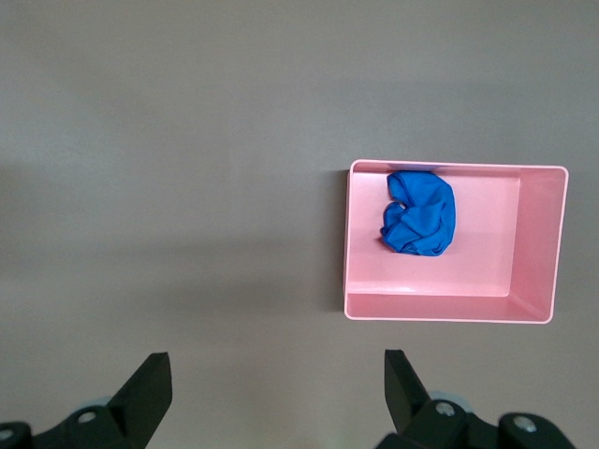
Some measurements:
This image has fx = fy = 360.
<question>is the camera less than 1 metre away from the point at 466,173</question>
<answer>yep</answer>
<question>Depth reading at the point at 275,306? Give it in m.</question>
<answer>Close to 0.664 metres.</answer>
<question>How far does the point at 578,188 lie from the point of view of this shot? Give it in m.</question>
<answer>Roughly 0.633 metres from the viewpoint.</answer>
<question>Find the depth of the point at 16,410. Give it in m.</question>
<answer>It's 0.693 metres away.</answer>
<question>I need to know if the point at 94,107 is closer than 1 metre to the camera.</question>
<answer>yep</answer>
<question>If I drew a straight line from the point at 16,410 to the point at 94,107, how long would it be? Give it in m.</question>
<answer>Somewhere around 0.597 metres.</answer>
